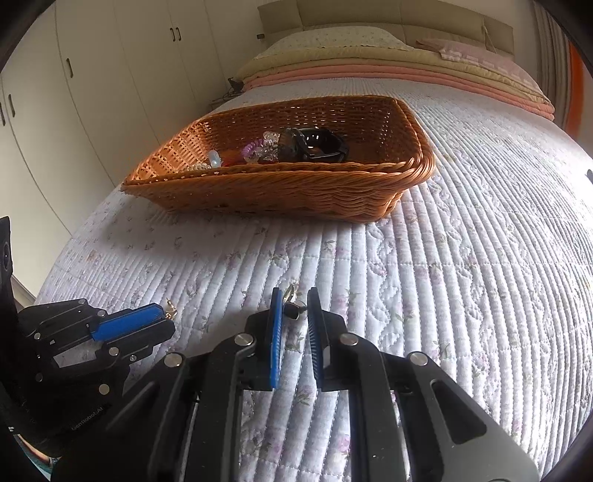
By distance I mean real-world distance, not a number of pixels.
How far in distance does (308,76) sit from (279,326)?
1065 mm

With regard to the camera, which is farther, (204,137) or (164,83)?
(164,83)

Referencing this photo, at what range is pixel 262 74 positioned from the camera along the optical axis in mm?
867

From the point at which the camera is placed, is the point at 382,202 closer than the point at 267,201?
Yes

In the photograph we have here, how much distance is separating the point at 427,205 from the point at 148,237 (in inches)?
11.00

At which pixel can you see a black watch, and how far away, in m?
(319,145), 0.201 m

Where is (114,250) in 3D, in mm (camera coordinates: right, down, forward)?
(-218, 11, 212)

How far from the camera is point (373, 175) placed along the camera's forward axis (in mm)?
109

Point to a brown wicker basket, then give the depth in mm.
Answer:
[297, 200], 159 mm

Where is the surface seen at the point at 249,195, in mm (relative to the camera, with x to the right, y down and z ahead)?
(-34, -33, 164)

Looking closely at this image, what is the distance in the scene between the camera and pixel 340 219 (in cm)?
17.3

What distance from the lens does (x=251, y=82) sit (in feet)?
2.959

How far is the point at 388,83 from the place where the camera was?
0.632m

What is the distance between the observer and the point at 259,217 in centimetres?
19.7

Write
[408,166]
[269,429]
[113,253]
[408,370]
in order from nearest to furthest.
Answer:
[408,370], [269,429], [408,166], [113,253]

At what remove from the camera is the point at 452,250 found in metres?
0.138

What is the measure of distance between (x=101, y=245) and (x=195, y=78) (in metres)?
1.647

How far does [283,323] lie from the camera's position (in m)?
0.127

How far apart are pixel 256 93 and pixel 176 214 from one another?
73.1 centimetres
